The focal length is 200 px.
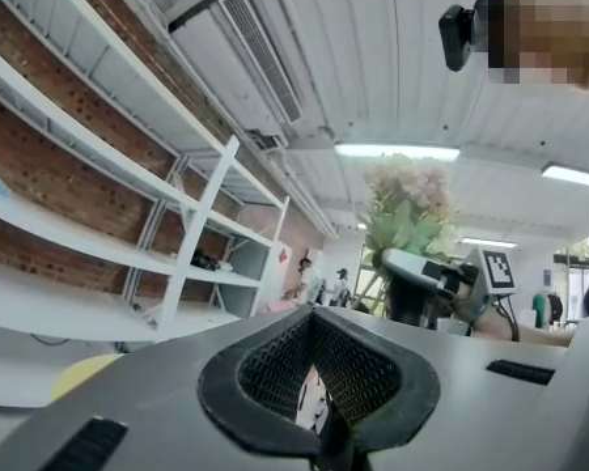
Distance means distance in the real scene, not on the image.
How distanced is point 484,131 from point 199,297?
356.7 centimetres

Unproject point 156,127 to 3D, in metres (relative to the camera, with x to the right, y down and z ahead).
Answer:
(-1.043, -0.770, 1.188)

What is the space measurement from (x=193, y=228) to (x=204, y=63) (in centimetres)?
140.8

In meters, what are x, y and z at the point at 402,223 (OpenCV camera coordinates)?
(0.135, -0.014, 0.227)

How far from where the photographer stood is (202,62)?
123.8 centimetres

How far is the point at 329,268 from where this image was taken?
599.0 cm

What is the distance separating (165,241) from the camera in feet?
5.418

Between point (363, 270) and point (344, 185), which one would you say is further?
point (363, 270)

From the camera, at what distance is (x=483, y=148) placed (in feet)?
5.011

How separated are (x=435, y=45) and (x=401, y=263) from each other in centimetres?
181.6

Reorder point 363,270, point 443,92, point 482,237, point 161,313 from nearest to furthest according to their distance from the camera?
point 161,313 < point 443,92 < point 482,237 < point 363,270

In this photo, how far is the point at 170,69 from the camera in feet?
4.085

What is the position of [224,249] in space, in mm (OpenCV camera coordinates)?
(-839, 173, 2336)

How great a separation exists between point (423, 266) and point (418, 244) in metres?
0.042

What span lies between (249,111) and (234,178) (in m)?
0.731

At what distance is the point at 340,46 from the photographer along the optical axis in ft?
3.756

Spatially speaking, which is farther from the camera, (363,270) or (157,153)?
(363,270)

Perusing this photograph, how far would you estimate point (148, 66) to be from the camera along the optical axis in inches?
42.05

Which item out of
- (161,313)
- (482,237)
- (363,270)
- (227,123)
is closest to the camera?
(161,313)

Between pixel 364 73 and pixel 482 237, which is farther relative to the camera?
pixel 482 237

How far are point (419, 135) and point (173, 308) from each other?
8.986 ft

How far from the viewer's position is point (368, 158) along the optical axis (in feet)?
8.270

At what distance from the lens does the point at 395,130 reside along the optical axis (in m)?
1.841
